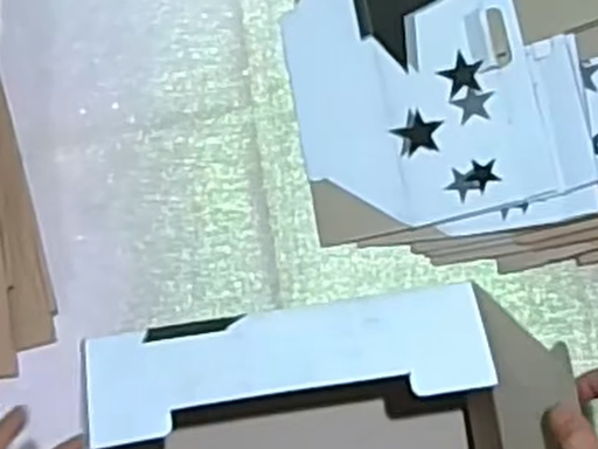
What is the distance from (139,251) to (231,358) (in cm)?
17.7

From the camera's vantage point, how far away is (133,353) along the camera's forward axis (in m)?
0.604

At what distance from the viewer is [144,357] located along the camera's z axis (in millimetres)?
603

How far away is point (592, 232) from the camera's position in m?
0.695

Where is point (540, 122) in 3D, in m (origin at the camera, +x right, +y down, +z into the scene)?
(0.184, -0.078, 0.704)

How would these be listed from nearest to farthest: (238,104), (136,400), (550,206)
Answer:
(136,400), (550,206), (238,104)

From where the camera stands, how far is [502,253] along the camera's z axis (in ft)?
2.345

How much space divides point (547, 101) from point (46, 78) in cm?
41.1

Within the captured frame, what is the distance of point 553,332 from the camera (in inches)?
28.66

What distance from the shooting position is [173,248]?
2.461 ft

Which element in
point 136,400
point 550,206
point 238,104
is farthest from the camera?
point 238,104

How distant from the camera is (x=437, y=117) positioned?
2.404 ft

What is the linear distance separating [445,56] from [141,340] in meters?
0.331

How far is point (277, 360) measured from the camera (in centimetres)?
60.5

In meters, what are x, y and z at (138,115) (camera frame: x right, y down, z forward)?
(-0.135, -0.092, 0.772)

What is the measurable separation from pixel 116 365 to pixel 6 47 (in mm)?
332

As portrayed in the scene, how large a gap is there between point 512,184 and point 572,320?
0.122m

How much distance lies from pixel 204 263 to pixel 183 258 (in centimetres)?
1.8

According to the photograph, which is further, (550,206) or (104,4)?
(104,4)

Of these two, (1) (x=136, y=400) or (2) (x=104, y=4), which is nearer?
(1) (x=136, y=400)

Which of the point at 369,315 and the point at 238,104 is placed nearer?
the point at 369,315

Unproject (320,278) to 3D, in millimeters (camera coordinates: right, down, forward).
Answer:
(17, 44, 741)

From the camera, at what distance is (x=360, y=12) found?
30.29 inches
